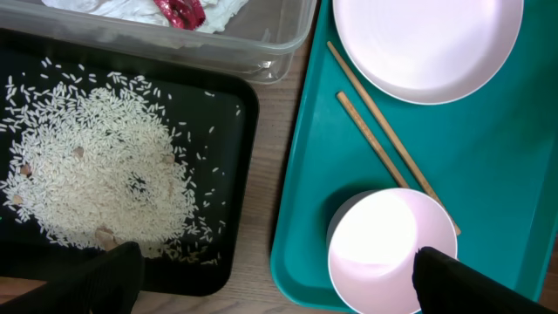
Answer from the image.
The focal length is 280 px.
sideways move to the black tray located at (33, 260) = Left by 21.8 cm
the black tray camera distance = 24.9 cm
wrist image vertical delta from the tool axis to the black tray = Down by 11.9 cm
